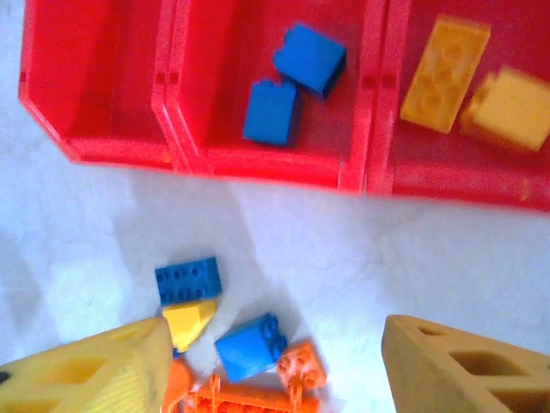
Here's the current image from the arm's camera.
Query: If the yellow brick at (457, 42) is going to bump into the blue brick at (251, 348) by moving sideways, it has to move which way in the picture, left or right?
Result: Left.
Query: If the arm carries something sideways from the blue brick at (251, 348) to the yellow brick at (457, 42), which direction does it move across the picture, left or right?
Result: Right.
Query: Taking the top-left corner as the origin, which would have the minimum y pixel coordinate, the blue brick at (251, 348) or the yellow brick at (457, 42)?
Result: The yellow brick.
